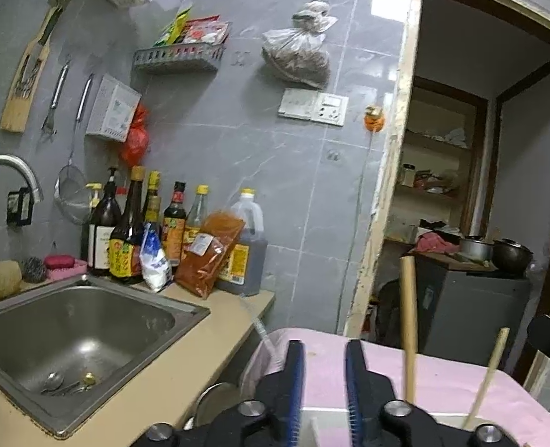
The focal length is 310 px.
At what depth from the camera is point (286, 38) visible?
2.271ft

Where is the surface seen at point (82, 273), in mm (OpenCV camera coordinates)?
(-482, 99, 642)

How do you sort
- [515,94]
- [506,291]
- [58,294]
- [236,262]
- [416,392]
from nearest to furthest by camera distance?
1. [416,392]
2. [58,294]
3. [236,262]
4. [506,291]
5. [515,94]

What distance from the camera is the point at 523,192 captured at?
1228 millimetres

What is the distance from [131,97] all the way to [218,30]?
11.96 inches

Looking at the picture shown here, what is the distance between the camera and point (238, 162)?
0.82 metres

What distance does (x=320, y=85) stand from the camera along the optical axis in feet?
2.48

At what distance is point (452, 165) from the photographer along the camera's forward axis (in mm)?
1942

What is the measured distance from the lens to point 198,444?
64 mm

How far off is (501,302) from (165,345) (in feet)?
4.24

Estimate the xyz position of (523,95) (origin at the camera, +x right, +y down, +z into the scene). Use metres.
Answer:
(1.436, -0.871, 1.286)

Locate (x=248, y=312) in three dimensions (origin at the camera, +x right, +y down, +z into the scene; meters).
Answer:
(-0.059, 0.184, 0.625)

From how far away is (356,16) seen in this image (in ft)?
2.45

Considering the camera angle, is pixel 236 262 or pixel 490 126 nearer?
pixel 236 262

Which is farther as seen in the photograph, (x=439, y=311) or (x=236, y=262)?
(x=439, y=311)

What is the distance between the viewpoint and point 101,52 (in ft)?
2.05

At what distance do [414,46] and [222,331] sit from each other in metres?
0.90

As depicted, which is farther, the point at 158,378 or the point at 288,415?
the point at 158,378

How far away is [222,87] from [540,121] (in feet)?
5.11

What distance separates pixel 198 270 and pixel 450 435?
0.66 m

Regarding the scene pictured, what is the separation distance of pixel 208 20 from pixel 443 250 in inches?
66.17

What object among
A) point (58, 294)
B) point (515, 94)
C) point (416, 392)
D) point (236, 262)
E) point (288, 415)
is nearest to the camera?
point (288, 415)

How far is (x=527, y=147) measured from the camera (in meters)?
1.23
